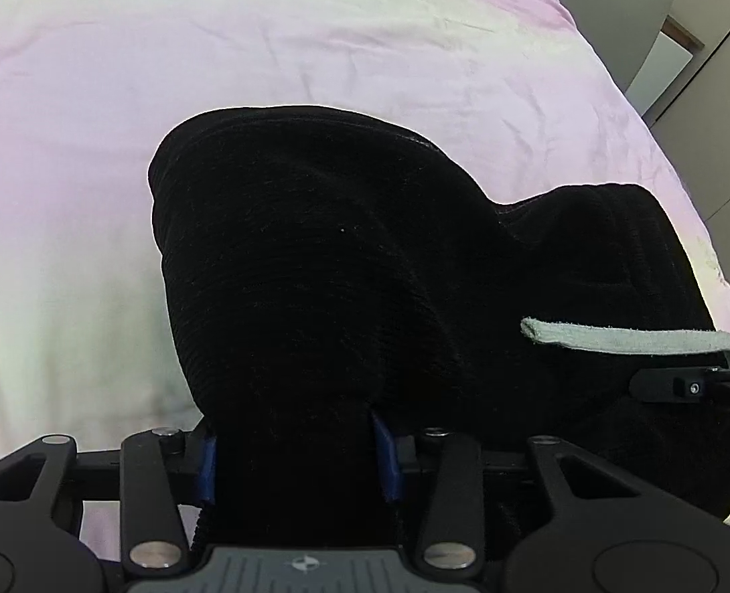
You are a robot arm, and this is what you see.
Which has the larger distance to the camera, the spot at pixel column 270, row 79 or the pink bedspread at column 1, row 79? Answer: the spot at pixel column 270, row 79
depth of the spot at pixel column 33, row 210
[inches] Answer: 9.8 inches
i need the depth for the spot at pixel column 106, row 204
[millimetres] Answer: 272 millimetres
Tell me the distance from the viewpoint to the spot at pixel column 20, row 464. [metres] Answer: 0.072 metres
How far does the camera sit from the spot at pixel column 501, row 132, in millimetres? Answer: 488 millimetres
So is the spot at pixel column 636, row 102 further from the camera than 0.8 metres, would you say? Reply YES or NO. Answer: YES
